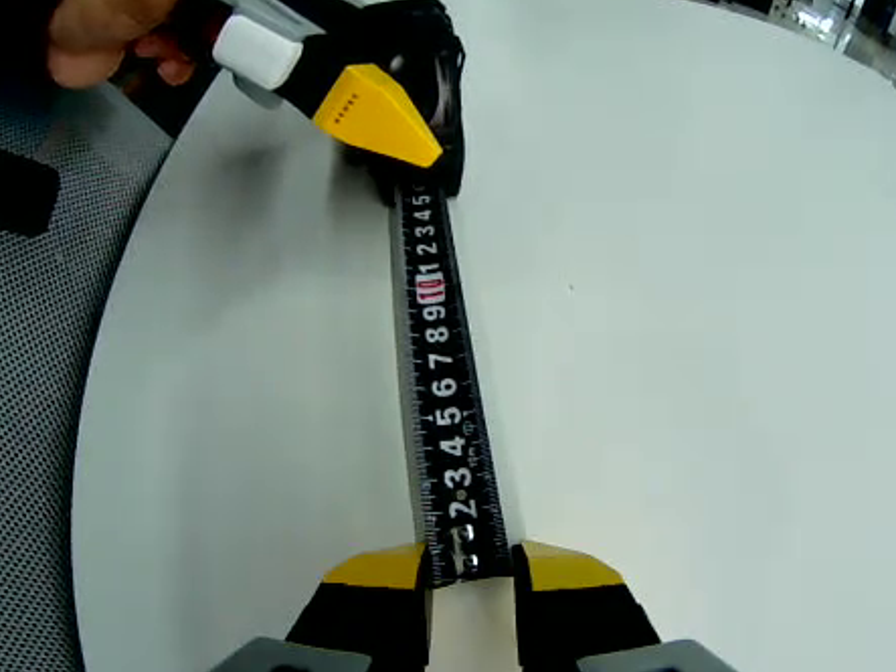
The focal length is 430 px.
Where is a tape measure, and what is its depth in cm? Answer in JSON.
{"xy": [452, 464], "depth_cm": 12.6}
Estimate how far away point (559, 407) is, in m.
0.148
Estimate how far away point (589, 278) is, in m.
0.173
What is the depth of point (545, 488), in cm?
13.5
